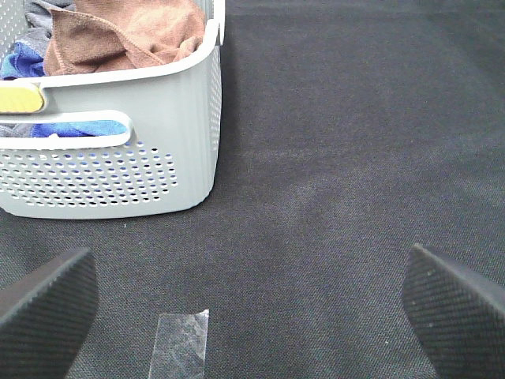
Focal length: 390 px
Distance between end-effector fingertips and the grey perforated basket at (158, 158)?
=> Roughly 24.6 centimetres.
